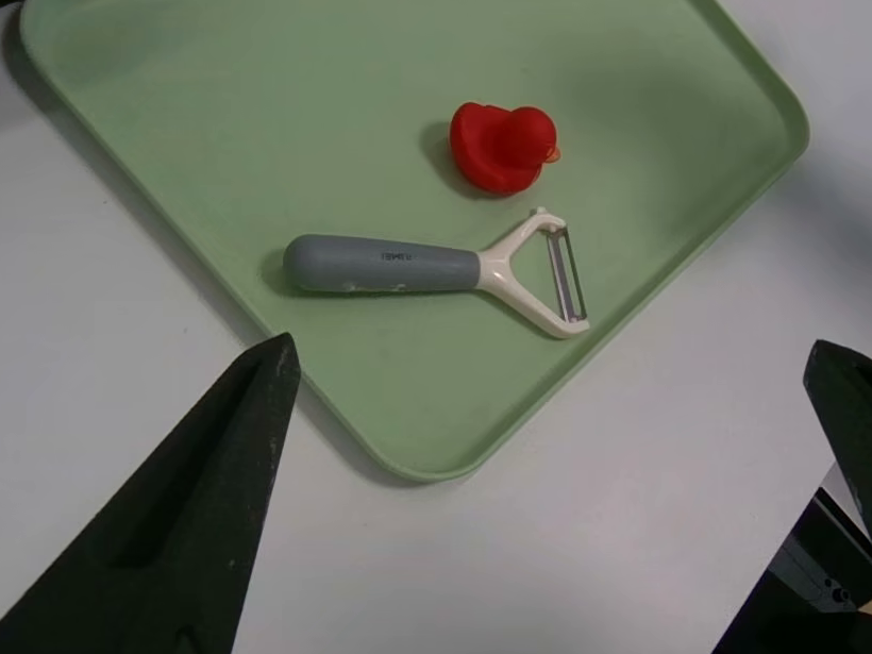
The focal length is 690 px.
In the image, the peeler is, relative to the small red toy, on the left.
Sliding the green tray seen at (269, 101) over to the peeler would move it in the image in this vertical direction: down.
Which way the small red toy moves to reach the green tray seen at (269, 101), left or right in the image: left.
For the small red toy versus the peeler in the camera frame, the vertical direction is up.
